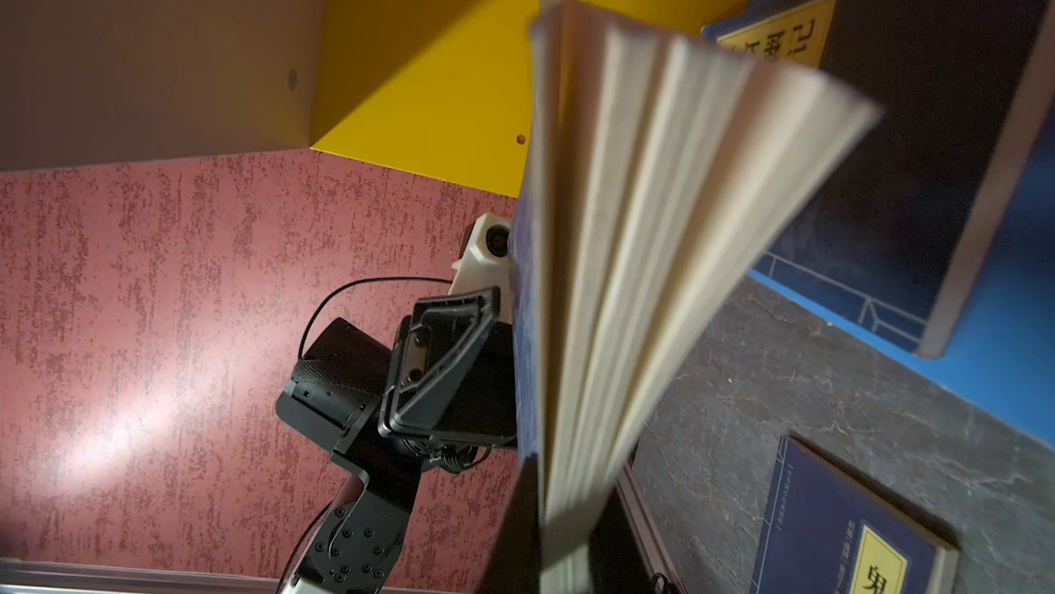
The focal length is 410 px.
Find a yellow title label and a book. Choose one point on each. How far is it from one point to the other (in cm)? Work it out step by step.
Yellow title label: pixel (878, 578), depth ~ 24.7 cm
Book: pixel (846, 563), depth ~ 27.1 cm
Gap across the image ~ 0.9 cm
Depth gap = 27.1 - 24.7 = 2.4 cm
Distance = sqrt(gap across the image**2 + depth gap**2) = sqrt(0.9**2 + 2.4**2) = 2.6 cm
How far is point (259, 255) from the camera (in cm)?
55.0
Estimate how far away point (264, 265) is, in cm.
55.3
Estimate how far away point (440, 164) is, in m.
0.272
